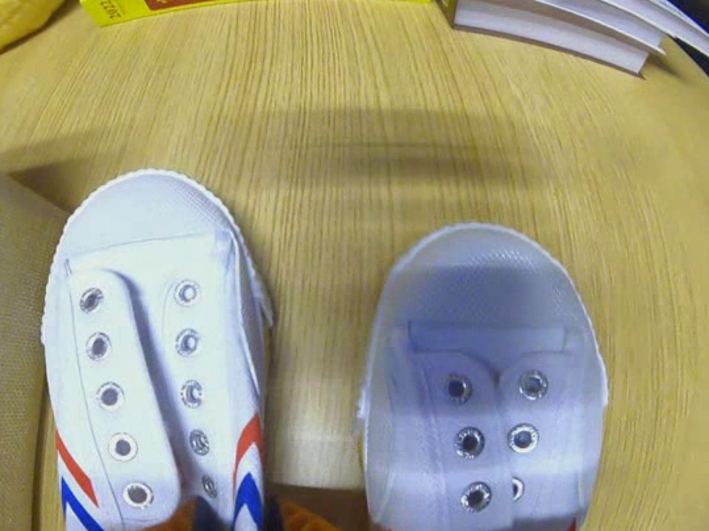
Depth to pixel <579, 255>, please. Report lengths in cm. Around 18.5 centimeters
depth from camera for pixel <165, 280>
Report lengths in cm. Around 13.1 centimeters
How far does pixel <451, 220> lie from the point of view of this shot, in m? Around 0.189 meters
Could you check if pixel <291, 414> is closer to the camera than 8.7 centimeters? No
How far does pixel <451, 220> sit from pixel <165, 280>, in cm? Around 12.3 centimeters
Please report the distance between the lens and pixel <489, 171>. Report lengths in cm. Around 20.3 centimeters
